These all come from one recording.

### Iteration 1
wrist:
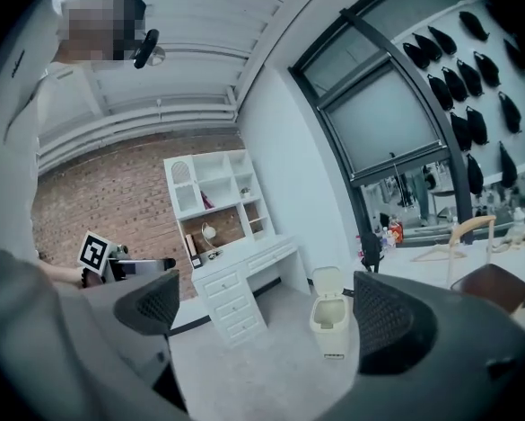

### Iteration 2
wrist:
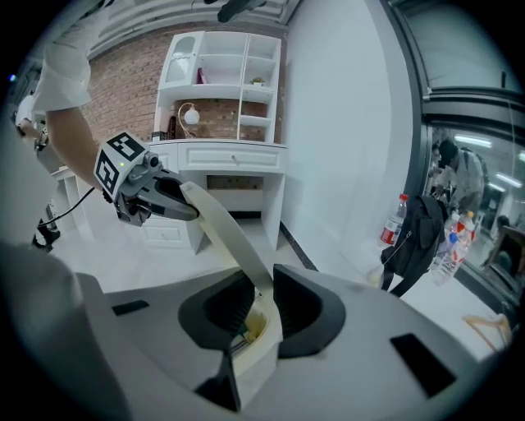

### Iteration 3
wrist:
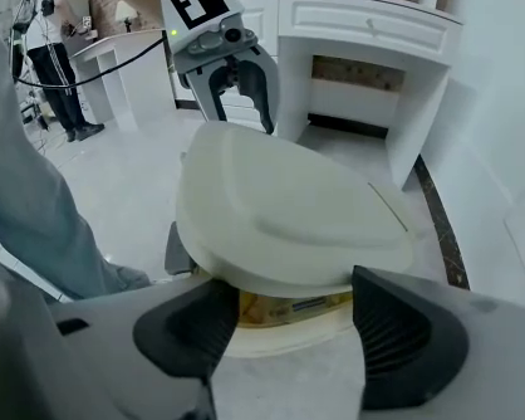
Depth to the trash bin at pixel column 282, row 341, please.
0.15 m

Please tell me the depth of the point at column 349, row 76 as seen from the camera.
0.94 m

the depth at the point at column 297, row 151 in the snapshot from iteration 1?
1.23 m

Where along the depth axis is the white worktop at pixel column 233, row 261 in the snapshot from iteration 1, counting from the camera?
1.07 m

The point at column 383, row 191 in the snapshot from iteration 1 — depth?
0.98 m

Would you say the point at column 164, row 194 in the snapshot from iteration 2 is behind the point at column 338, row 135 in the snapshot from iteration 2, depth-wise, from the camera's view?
No

